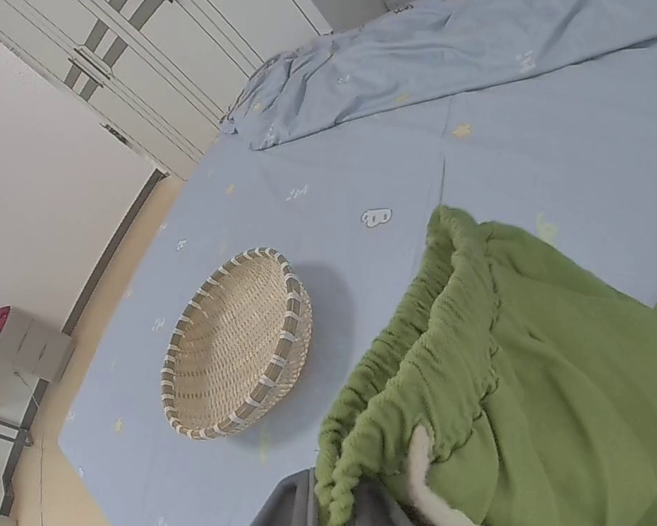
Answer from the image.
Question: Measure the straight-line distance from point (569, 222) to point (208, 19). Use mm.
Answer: 1369 millimetres

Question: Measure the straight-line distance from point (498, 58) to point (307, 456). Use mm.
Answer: 662 millimetres

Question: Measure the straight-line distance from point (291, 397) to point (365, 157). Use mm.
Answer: 447 millimetres

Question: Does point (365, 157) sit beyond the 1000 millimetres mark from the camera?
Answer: Nope

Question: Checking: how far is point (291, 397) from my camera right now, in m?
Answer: 0.495 metres

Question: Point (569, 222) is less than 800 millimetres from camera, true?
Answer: Yep

